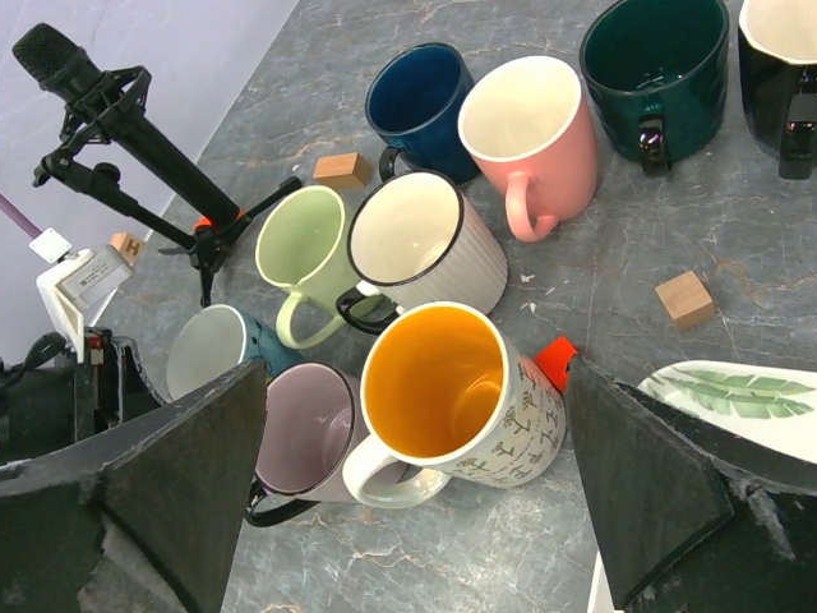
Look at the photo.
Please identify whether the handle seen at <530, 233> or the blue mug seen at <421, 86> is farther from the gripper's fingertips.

blue mug

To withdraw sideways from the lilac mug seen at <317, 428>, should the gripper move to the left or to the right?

right

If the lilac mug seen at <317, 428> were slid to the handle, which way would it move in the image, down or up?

up

